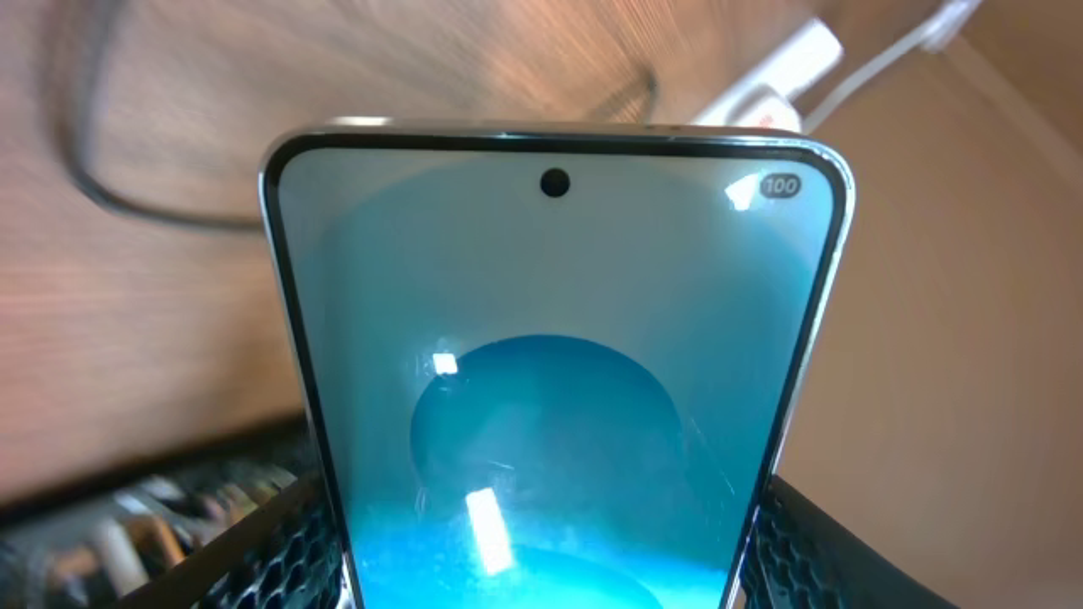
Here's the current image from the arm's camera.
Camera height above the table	13.7 centimeters
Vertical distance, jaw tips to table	14.6 centimeters
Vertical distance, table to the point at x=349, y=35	0.0 centimeters
